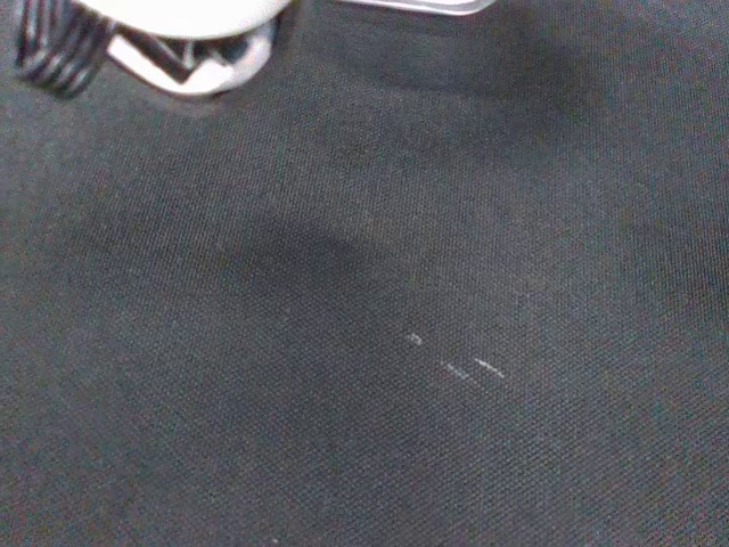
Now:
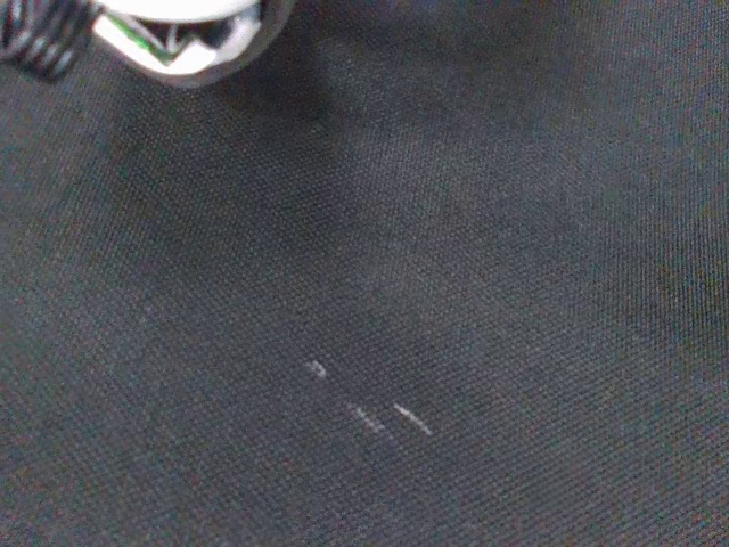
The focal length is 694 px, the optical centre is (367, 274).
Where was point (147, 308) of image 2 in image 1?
[288, 310]
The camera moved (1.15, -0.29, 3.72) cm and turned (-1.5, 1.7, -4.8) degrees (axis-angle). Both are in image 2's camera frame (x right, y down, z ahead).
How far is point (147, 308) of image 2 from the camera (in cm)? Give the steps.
Same point in image 1: (288, 310)
Lens distortion: small
Corrected for the turn = (288, 310) rotated by (1.5, -1.7, 4.8) degrees = (265, 284)
Parallax in x = 265 - 147 = 118 px
Pixels from centre = 265 - 367 = -102 px
Depth = (focal length * move right - pixels from centre * move ahead) / parallax = (694 * 1.15 - (-102) * 3.72) / 118 = (798.1 - (-379.44)) / 118 = 1177.54 / 118 = 10.0 cm
